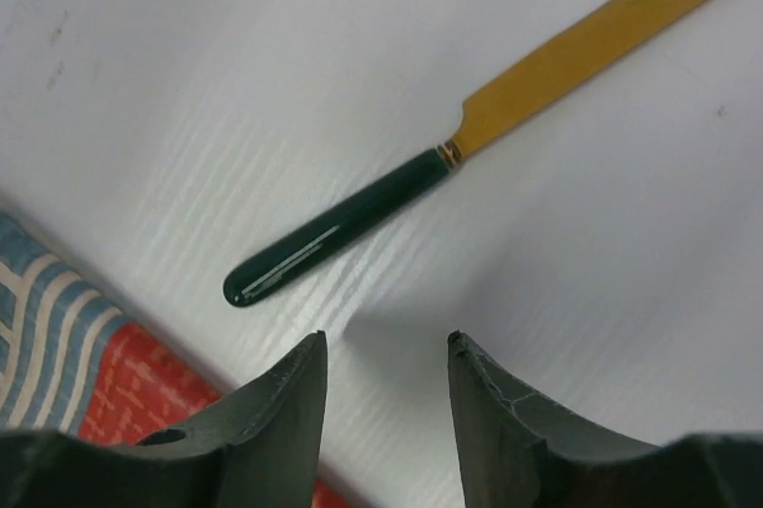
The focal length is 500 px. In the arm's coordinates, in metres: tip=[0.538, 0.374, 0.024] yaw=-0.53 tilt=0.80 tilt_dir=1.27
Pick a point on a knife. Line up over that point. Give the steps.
Knife: at (629, 20)
Going straight down, the gripper lands at: (393, 334)
Offset right in the image ≈ 0.064 m
Offset up in the image ≈ 0.086 m
Image right, in the arm's axes = (cos(yaw), sin(yaw)) = (cos(-0.53), sin(-0.53)) = (0.863, -0.506)
Image up, in the arm's axes = (-sin(yaw), cos(yaw)) = (0.506, 0.863)
Move = offset right × image right + offset up × image up = 0.064 × (0.863, -0.506) + 0.086 × (0.506, 0.863) = (0.099, 0.042) m
Target = tip + move = (0.538, 0.374) + (0.099, 0.042) = (0.637, 0.416) m
Length of the move = √(0.099² + 0.042²) = 0.108 m
Lined up before moving (within 0.02 m)? 0.108 ≥ 0.02, so no
